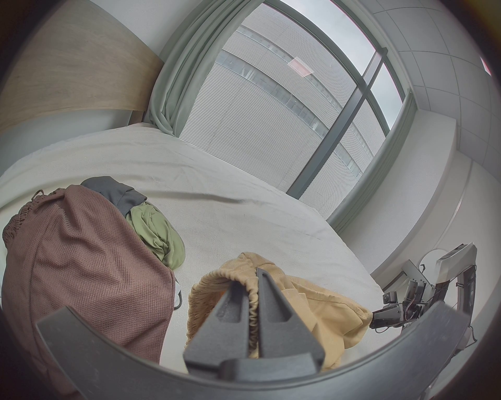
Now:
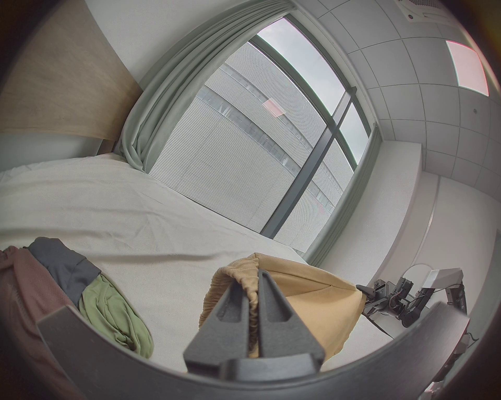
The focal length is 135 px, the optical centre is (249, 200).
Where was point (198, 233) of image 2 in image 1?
[227, 184]
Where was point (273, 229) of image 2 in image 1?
[298, 190]
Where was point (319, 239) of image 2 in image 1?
[345, 205]
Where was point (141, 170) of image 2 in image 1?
[171, 134]
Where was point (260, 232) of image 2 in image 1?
[286, 191]
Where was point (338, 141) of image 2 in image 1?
[369, 102]
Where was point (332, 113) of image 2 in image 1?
[362, 73]
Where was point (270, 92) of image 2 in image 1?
[295, 52]
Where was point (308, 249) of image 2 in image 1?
[332, 213]
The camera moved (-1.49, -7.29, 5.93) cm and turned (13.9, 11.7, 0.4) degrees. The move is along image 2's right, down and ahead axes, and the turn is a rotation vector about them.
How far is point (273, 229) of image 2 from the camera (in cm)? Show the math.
Same point in image 1: (298, 190)
Lens distortion: small
Corrected for the turn = (298, 190) rotated by (-13.9, -11.7, -0.4) degrees = (269, 223)
Parallax in y = 223 − 229 = -6 px, too small to triangulate
Estimated depth ≈ 144.6 cm
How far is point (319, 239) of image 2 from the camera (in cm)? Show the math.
Same point in image 1: (345, 205)
Lens distortion: too large to triangulate
Estimated depth ≈ 168.1 cm
